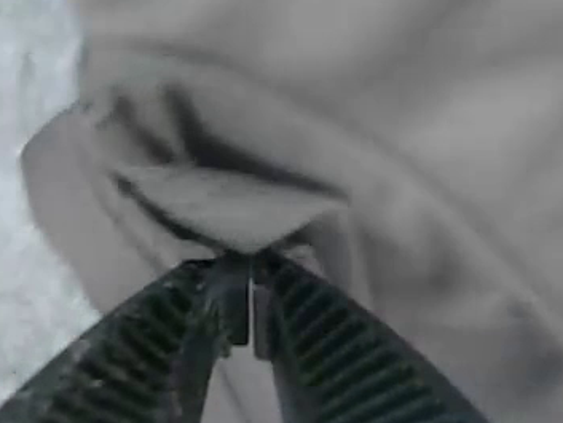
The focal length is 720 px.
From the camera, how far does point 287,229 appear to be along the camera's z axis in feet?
0.425

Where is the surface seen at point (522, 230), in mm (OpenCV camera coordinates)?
(42, 3, 127)

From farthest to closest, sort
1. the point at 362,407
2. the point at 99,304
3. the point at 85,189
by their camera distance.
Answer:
1. the point at 99,304
2. the point at 85,189
3. the point at 362,407

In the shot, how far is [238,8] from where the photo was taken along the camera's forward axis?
0.361 feet

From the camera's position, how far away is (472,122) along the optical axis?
0.116 meters

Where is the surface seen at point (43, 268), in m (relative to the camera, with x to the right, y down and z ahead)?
(-0.051, 0.012, 0.158)

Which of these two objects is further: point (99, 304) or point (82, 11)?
point (99, 304)

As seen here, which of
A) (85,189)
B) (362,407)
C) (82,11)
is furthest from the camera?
(85,189)

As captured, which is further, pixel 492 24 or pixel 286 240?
pixel 286 240

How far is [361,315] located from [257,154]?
34mm

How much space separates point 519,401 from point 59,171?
4.05 inches

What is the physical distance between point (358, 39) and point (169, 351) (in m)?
0.054

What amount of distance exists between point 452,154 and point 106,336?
0.062m

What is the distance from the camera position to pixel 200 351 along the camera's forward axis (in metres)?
0.113

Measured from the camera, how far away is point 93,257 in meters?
0.147

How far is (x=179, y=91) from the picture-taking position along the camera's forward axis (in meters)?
0.120

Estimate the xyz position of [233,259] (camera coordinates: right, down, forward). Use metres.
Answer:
(-0.008, 0.008, 0.129)

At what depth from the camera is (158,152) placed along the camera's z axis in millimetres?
127

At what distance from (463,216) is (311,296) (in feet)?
0.102

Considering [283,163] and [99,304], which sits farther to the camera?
[99,304]

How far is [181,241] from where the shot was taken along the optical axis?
0.446ft

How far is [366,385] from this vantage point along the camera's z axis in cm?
9.7

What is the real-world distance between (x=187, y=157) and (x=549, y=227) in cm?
6.5
